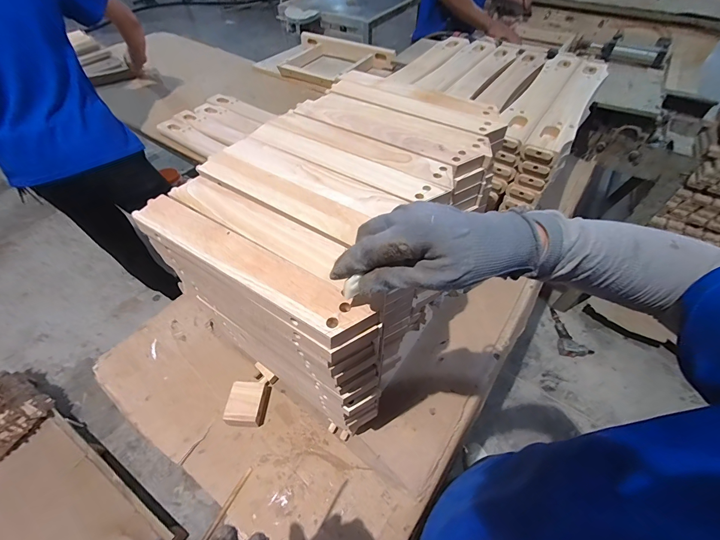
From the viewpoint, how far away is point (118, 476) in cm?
106.1

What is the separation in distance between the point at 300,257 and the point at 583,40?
1870 mm

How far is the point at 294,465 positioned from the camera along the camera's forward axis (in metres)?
0.495

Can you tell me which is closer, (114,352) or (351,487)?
(351,487)

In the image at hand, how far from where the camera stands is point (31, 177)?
0.826 metres

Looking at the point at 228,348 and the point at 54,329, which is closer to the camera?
the point at 228,348

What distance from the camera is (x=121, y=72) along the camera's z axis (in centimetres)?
139.5

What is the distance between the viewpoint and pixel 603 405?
1258mm

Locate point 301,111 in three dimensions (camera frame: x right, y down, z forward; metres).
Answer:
(-0.089, -0.242, 0.489)

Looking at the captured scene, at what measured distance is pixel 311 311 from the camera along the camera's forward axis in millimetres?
272

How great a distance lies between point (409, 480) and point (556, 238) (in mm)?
418

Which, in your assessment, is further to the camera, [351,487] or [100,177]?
[100,177]

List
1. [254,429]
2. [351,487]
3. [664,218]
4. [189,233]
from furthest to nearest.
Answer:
[664,218], [254,429], [351,487], [189,233]

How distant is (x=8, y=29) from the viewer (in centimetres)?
76.0

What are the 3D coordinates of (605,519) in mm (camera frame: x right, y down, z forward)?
(153, 156, 200)

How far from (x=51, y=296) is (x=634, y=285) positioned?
222.7cm

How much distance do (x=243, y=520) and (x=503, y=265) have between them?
0.503m

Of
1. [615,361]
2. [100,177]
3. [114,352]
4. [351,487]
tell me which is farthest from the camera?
[615,361]

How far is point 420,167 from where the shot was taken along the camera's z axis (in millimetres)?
398

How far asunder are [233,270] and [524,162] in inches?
22.68

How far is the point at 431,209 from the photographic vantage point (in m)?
0.222

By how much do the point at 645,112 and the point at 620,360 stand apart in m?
1.000

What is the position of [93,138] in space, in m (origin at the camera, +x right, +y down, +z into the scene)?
(-0.727, -0.358, 0.872)
